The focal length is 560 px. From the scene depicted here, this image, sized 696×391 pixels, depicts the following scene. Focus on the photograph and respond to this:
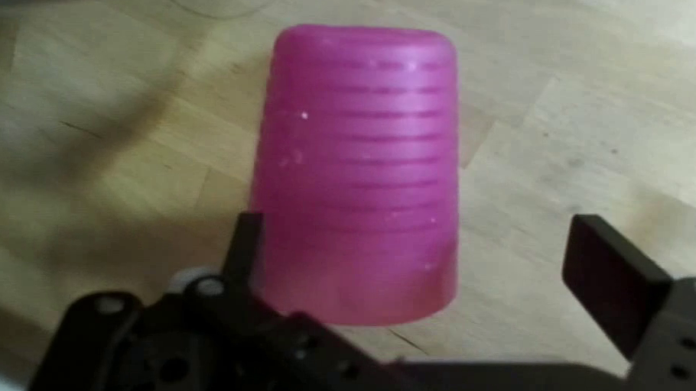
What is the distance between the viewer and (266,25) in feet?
0.686

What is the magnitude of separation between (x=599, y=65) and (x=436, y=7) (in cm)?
5.9

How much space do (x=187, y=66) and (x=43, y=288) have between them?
0.150m

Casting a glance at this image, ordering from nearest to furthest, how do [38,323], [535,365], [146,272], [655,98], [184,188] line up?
[535,365], [655,98], [184,188], [146,272], [38,323]

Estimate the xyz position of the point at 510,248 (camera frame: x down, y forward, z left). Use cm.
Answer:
(2.1, 23.3, -6.5)

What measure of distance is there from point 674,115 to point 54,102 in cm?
24.4

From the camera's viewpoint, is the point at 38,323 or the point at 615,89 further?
the point at 38,323

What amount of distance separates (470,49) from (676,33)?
6.5 centimetres

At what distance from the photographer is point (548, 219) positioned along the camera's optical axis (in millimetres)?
225

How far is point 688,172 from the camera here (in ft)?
0.686

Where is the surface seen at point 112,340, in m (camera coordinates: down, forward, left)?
(0.025, 0.095, 0.041)

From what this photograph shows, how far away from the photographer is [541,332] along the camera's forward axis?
0.247m

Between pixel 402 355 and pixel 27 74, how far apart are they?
21.0cm

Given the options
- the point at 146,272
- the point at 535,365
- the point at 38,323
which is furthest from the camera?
the point at 38,323

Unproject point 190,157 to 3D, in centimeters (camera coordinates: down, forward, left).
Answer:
(-1.6, 23.8, 6.8)

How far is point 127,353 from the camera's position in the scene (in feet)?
0.314

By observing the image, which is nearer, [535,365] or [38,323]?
[535,365]

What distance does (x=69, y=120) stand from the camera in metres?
0.239

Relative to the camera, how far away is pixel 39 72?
232 mm

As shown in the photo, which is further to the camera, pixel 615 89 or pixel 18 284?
pixel 18 284

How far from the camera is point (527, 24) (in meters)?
0.196

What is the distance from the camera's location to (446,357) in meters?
0.261

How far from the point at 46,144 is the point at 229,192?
0.291ft
